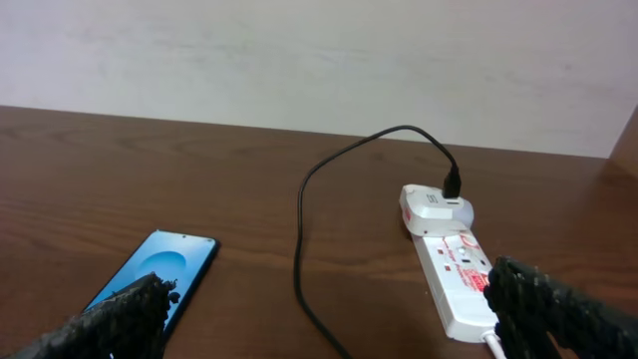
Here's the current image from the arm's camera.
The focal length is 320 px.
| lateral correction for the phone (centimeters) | left 14 |
